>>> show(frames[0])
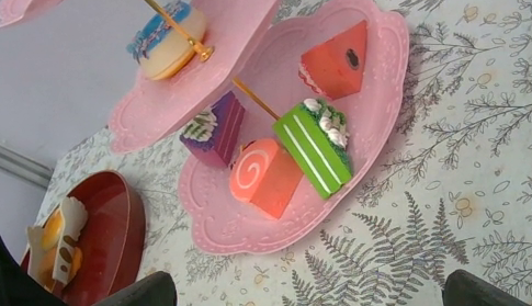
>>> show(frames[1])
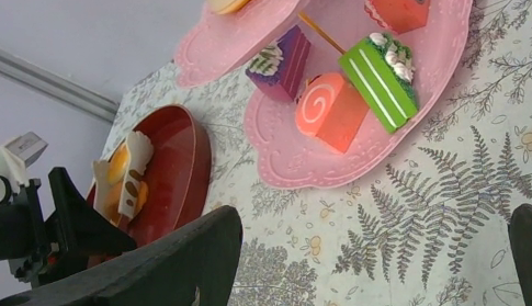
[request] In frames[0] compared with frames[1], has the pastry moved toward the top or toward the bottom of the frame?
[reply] Toward the bottom
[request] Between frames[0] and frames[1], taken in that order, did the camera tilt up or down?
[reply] Down
